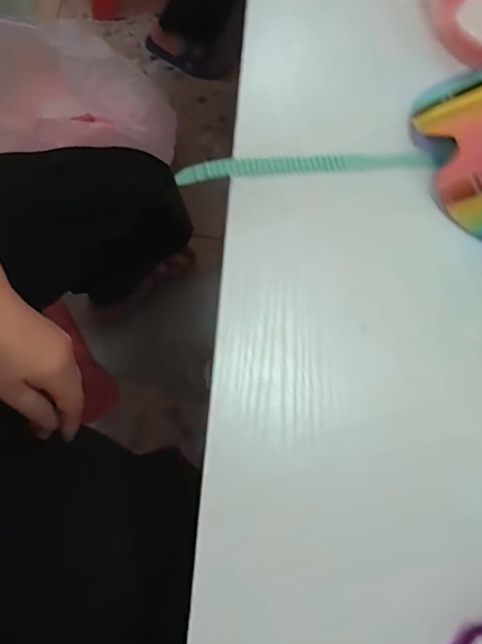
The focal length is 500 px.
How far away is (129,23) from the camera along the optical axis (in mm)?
1197

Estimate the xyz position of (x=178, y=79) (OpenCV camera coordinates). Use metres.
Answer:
(-0.166, -0.653, 1.207)

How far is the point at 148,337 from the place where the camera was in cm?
102.0

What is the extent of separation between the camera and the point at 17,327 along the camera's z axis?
0.37 m

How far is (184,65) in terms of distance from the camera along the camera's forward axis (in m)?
1.21

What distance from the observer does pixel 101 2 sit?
1.29m

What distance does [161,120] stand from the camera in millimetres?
802

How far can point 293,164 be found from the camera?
349 mm

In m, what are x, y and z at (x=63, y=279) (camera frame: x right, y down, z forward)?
(-0.267, -0.070, 0.713)

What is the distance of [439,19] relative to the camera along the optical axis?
0.40m

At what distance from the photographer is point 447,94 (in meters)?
0.38

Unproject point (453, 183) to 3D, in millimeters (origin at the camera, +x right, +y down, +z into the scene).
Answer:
(152, -109, 384)
